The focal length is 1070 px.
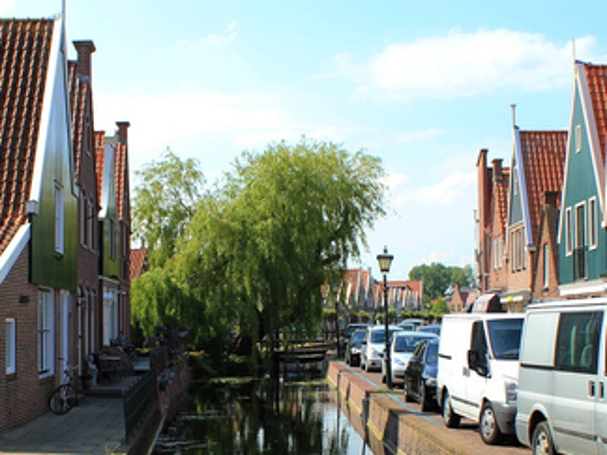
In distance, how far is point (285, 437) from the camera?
909 inches

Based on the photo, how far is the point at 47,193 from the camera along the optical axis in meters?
20.8

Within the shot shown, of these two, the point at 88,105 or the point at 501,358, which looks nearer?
the point at 501,358

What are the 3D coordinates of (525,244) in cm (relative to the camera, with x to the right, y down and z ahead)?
(824, 64, 3993)

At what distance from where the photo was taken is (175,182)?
47084 mm

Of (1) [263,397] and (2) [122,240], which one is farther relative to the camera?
(2) [122,240]

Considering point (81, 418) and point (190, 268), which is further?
point (190, 268)

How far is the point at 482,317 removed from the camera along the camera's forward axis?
18038 millimetres

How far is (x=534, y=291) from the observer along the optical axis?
37.9 m

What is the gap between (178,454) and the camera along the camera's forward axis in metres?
20.3

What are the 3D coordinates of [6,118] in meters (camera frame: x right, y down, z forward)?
(-5.94, -2.17, 21.26)

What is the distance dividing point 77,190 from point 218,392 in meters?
12.5

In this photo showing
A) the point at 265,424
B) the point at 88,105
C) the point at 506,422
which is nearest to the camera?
the point at 506,422

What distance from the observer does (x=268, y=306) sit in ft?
135

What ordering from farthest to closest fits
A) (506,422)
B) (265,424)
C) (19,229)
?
(265,424), (19,229), (506,422)

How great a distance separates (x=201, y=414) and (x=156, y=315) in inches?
564

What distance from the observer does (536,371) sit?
1258 cm

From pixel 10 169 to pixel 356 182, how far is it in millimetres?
25820

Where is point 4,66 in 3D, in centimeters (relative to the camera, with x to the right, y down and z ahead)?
(-628, -338, 2234)

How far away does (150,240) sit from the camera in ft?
152

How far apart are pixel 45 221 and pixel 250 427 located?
7.42 m

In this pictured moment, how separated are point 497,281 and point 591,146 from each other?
2011 cm

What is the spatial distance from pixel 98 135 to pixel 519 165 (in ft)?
53.5
